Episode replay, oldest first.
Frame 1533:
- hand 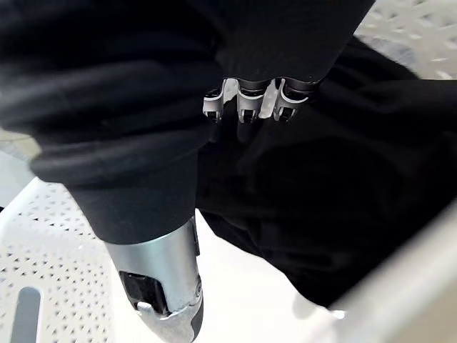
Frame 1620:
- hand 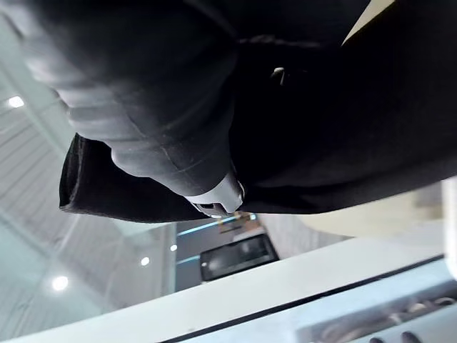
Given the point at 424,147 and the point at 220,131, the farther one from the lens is the point at 424,147.
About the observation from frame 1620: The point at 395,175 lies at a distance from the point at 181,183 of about 126 mm.
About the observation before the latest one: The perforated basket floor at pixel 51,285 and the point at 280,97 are 298 mm apart.
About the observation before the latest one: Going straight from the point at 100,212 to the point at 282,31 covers 77 mm.
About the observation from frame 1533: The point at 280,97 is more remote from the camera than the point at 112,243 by 52 mm.
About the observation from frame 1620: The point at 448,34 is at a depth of 106 mm.
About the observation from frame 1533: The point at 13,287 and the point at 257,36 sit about 301 mm from each other.
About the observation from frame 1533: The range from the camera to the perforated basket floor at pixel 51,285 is 236 mm.
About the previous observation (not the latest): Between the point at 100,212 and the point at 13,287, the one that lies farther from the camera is the point at 13,287.
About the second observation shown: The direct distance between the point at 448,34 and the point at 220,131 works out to 134 mm.
